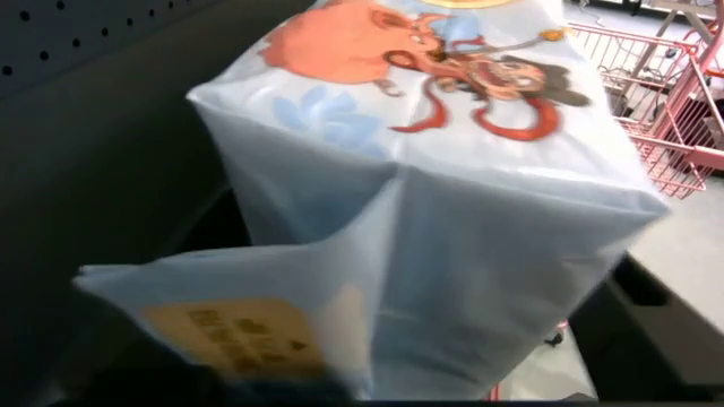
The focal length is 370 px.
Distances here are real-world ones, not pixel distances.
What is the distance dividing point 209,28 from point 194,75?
7.2 centimetres

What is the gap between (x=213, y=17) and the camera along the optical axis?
0.358 meters

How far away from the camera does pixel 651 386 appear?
7.1 centimetres

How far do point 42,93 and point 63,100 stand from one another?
11 millimetres

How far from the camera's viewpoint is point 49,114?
0.231 metres

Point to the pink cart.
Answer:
[668, 102]

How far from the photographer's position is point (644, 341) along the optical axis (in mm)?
73

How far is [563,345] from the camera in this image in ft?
3.640

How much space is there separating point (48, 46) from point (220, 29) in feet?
0.484

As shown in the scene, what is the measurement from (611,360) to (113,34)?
0.352 m

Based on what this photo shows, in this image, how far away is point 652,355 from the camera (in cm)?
7.2

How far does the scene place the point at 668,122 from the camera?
0.896 meters

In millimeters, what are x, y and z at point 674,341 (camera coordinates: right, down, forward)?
(60, 25, 70)

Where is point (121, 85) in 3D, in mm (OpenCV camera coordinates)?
(-175, -92, 269)

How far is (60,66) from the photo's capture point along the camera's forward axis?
24.7 centimetres
